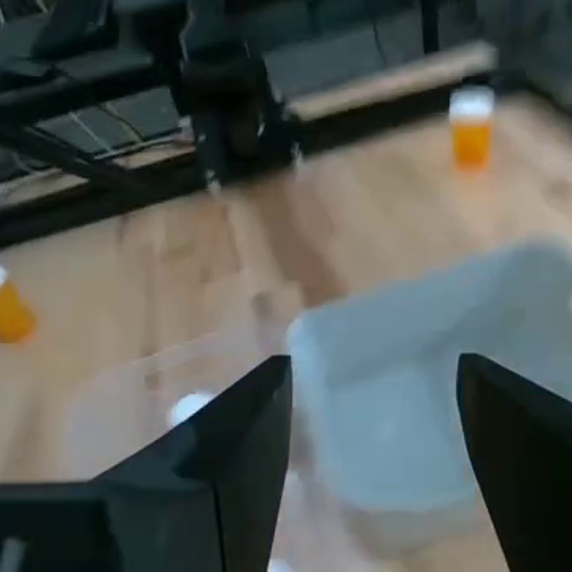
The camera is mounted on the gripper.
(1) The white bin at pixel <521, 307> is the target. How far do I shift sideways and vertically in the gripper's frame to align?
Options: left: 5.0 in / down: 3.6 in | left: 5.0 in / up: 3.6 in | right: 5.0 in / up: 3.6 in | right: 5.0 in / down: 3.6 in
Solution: right: 5.0 in / down: 3.6 in
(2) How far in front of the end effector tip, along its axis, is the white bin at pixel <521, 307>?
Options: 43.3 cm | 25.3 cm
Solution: 25.3 cm
